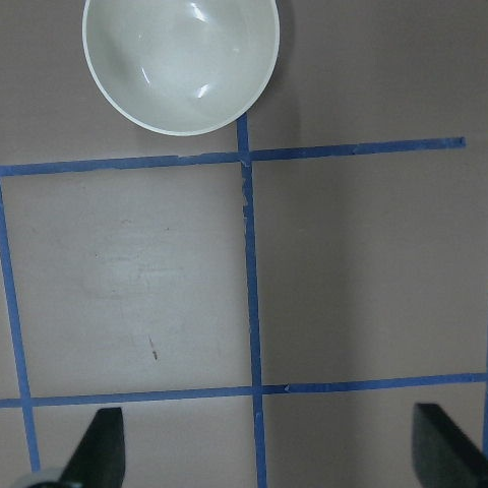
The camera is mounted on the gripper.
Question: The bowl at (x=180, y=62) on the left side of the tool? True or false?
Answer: True

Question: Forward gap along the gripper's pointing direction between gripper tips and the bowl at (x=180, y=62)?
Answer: About 28.7 cm, forward only.

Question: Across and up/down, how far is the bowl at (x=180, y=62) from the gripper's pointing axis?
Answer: You'd move 5.8 cm left and 19.1 cm up.

